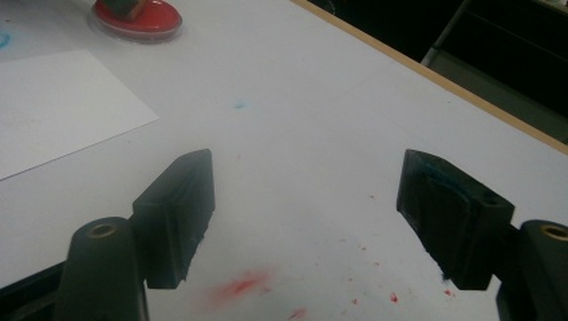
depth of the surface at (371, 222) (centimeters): 19.9
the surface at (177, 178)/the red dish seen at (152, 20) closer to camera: surface at (177, 178)
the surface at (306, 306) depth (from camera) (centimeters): 14.9
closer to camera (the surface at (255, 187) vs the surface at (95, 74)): surface at (255, 187)
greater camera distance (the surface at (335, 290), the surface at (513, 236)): surface at (335, 290)
